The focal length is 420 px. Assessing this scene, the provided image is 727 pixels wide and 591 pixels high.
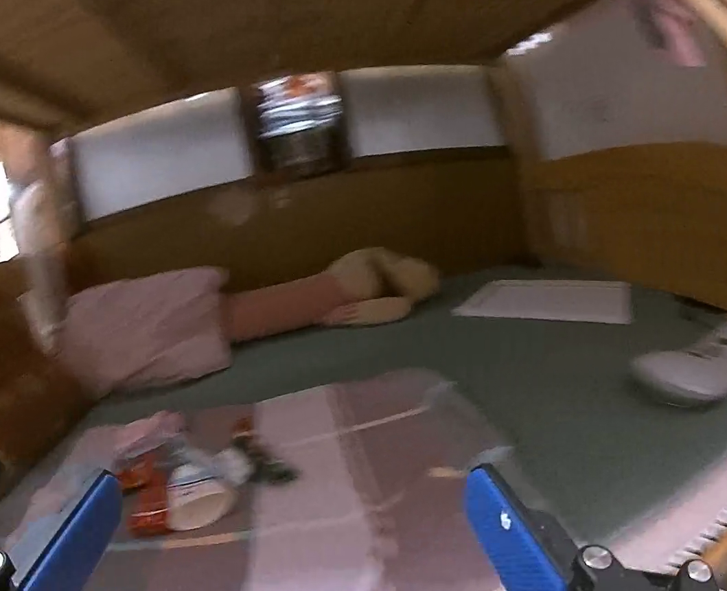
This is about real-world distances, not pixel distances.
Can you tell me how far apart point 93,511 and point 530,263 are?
71.63 inches

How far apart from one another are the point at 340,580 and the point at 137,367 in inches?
33.22

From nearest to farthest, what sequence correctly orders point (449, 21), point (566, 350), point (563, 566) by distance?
point (563, 566), point (566, 350), point (449, 21)

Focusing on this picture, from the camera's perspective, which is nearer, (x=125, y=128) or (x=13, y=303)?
(x=13, y=303)

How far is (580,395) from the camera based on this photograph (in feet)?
2.092

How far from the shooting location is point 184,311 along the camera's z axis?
1.131 m

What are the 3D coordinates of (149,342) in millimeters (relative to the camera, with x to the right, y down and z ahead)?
(-567, 117, 1018)

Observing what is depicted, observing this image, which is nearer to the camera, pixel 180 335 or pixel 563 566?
pixel 563 566

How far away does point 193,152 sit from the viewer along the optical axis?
1.542 m

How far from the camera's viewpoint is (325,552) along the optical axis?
39.5 cm

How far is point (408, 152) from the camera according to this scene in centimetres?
167.1

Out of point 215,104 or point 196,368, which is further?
point 215,104

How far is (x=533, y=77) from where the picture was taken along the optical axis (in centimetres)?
151.8

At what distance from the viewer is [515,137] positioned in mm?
1694

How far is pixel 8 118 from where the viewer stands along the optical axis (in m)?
0.982

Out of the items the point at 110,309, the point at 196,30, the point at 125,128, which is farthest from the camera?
the point at 125,128

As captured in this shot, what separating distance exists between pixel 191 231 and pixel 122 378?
0.732m

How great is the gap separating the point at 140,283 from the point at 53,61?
76.7 centimetres

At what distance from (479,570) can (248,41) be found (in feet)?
4.595

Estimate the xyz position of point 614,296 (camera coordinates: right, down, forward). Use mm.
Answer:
(754, -20, 1107)

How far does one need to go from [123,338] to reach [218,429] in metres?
0.510

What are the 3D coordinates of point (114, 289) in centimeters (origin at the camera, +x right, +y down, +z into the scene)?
(-78.3, -3.9, 117.6)

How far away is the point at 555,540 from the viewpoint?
7.6cm
